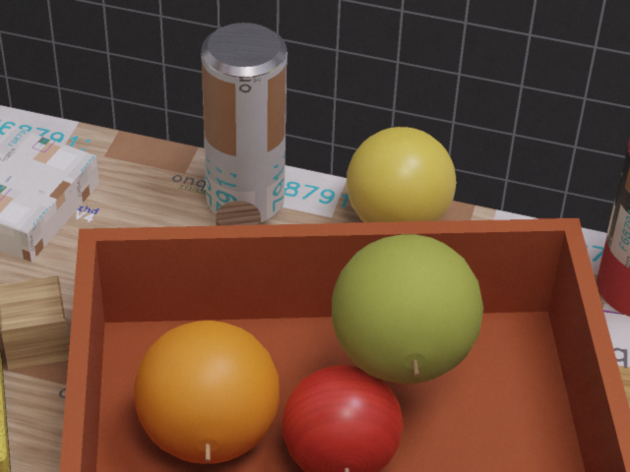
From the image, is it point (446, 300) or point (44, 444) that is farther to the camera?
point (44, 444)

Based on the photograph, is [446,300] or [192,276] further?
[192,276]

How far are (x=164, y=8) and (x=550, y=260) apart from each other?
58.8 cm

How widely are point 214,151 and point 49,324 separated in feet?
0.52

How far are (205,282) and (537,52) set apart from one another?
0.50 m

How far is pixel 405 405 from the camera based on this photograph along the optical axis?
2.872 feet

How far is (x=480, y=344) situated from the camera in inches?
35.88

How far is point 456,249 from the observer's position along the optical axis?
0.89 meters

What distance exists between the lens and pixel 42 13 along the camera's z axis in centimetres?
140.8

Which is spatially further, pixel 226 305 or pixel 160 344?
pixel 226 305

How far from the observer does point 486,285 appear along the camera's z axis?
0.91 m

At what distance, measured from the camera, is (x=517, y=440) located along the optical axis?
33.84 inches

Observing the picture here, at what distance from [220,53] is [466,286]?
228 mm

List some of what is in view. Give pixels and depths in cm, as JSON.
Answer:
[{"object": "box", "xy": [39, 190], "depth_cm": 96.7}, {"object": "ball", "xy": [401, 177], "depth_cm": 93.3}]

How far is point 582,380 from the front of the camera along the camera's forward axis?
847mm

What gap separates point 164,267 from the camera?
2.902 feet

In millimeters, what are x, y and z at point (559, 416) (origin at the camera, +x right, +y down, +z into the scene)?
(145, 107, 873)

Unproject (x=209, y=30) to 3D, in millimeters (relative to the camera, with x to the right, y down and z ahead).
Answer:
(-98, -190, 1366)
